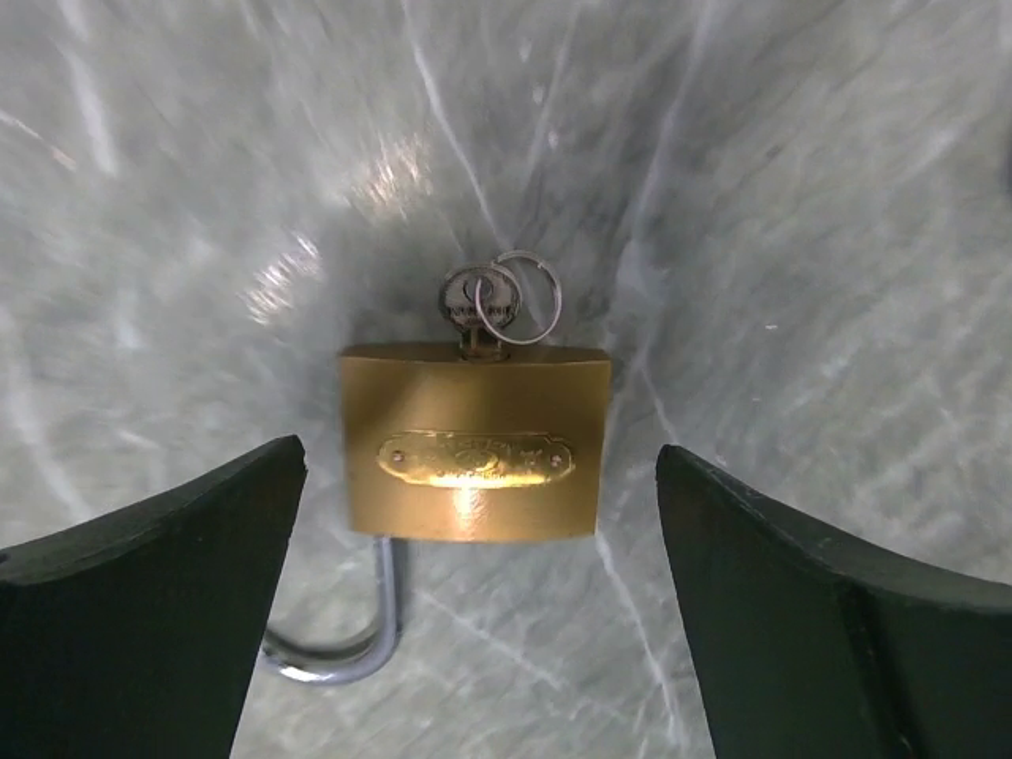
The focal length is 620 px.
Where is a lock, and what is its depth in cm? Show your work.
Pixel: (476, 434)
Opposite edges: (470, 268), (482, 541)
Size in pixels = √((482 − 470)² + (541 − 268)²) = 273 px
Physical size ≈ 6.9 cm
Distance = focal length × physical size / size in pixels = 620 × 6.9 / 273 = 15.7 cm
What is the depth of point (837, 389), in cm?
17.0
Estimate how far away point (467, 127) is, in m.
0.14
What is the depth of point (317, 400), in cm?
16.7
